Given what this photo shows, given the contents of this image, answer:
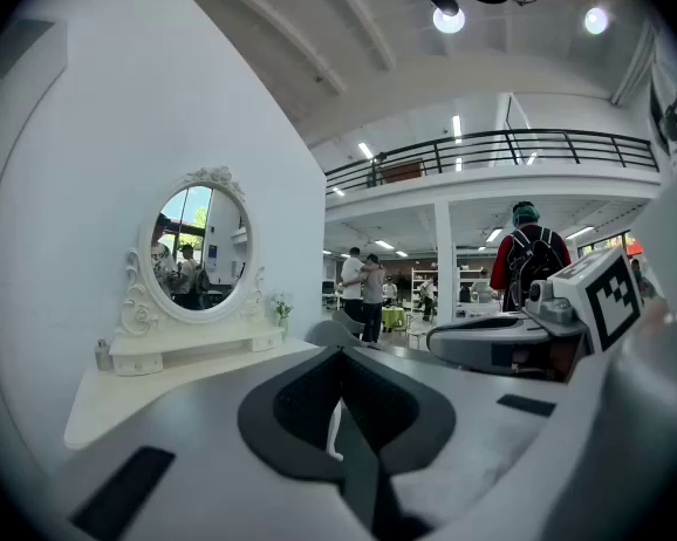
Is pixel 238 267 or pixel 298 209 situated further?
pixel 298 209

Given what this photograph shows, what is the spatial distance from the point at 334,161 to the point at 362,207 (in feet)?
5.770

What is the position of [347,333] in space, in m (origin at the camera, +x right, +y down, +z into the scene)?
(0.068, 0.495, 1.355)

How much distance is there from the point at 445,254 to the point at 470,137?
2.267m

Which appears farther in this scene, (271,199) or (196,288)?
(271,199)

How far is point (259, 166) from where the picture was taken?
0.874m

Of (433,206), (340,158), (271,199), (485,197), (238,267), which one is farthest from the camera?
(340,158)

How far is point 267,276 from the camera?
38.09 inches

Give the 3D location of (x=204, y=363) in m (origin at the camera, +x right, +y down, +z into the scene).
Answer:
(-0.538, 0.381, 0.573)

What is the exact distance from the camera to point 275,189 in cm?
99.7

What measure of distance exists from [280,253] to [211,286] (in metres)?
0.446

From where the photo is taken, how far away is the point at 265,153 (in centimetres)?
89.9

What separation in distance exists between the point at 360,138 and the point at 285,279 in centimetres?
386.2

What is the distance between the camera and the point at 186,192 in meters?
0.592

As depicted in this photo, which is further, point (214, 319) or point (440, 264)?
point (440, 264)

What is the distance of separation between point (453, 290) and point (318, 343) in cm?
218.4

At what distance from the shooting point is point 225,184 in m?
0.698

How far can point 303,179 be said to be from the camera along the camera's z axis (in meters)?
1.229

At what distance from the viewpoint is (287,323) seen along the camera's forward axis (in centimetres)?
99.4

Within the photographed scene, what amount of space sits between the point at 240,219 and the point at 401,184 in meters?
2.887

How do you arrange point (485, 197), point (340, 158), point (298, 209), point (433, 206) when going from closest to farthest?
point (298, 209) < point (485, 197) < point (433, 206) < point (340, 158)

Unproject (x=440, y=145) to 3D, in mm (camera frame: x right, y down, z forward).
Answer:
(1971, -2382, 2650)

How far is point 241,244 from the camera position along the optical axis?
2.781 ft
